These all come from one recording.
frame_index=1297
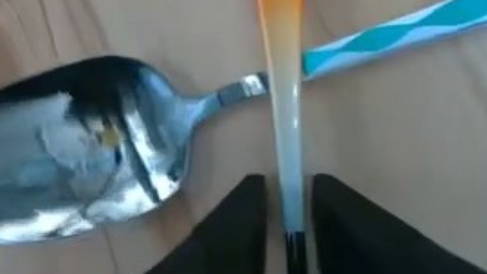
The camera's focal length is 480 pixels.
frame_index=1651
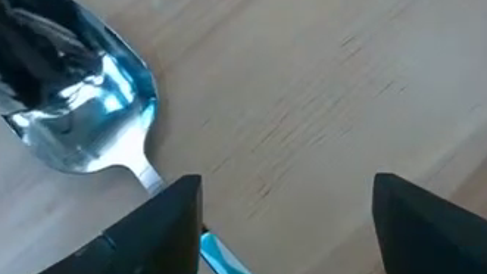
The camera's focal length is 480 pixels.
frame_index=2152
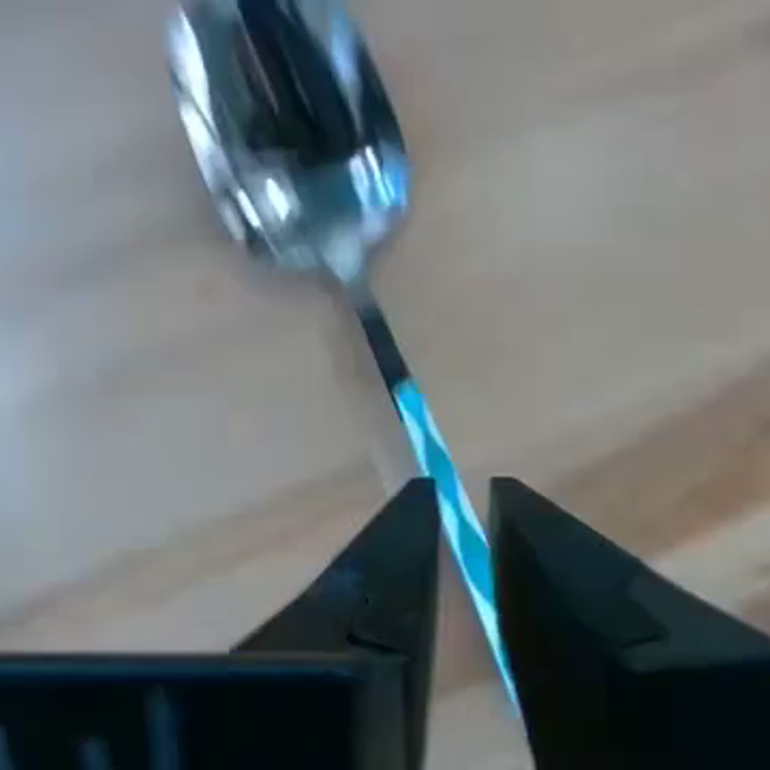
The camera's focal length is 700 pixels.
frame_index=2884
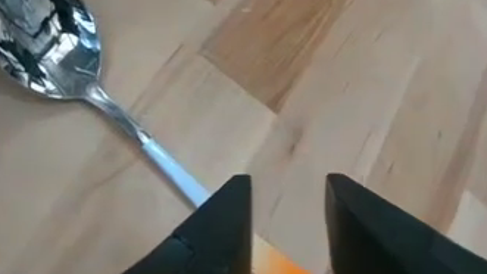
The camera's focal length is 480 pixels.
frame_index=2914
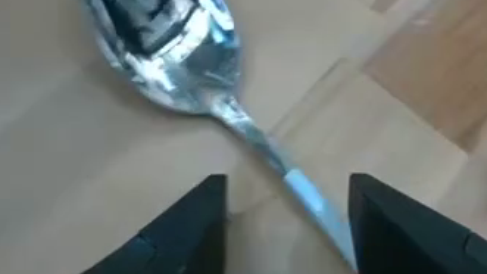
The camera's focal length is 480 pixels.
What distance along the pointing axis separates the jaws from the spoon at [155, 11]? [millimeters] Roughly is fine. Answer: 16
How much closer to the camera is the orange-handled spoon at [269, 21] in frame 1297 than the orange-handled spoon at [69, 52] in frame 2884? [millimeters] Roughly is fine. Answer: 36
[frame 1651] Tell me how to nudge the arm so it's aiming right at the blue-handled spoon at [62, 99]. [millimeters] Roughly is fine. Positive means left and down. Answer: (+56, -19)
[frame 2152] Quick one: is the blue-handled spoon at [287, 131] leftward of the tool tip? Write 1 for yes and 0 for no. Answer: 1
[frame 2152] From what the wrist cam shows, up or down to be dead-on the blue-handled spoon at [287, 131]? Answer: up
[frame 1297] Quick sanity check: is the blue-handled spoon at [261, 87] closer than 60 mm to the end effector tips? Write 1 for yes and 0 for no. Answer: 1
